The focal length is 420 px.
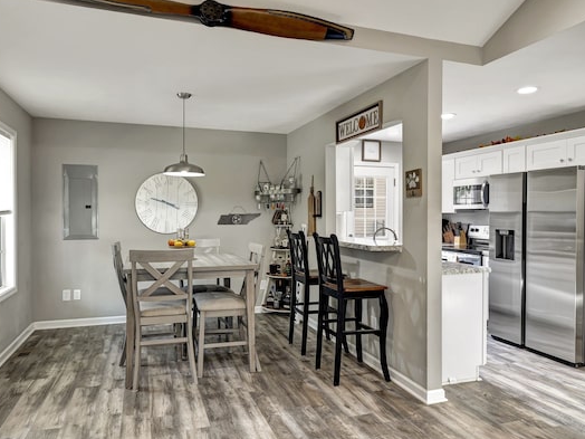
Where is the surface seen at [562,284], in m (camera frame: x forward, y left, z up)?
(3.77, -2.34, -0.56)

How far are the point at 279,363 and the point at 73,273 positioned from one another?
2.69 m

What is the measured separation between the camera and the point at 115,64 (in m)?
2.92

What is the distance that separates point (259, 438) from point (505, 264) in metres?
3.12

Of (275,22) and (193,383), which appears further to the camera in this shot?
(193,383)

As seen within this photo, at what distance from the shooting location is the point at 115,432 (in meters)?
2.38

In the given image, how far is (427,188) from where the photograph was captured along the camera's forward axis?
295 cm

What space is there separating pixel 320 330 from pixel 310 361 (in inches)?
15.6

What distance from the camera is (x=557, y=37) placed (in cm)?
257

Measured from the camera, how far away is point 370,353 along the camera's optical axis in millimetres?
3630

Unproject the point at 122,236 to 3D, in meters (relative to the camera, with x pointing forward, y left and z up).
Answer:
(4.79, 2.01, -0.20)

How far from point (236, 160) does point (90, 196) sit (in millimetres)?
1793

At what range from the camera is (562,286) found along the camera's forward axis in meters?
3.77

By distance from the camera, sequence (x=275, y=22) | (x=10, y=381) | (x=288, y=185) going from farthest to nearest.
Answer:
1. (x=288, y=185)
2. (x=10, y=381)
3. (x=275, y=22)

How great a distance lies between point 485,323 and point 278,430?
1.87m

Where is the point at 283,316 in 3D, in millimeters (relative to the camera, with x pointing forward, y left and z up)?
(5187, 125, -1210)

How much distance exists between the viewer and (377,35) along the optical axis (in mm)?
2791

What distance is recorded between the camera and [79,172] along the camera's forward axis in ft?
15.1

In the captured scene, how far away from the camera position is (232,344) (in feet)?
11.0

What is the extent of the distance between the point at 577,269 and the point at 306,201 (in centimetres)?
267

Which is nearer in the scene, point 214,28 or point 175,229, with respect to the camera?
point 214,28

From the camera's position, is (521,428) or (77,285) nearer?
(521,428)

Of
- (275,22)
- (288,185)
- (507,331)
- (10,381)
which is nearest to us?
(275,22)
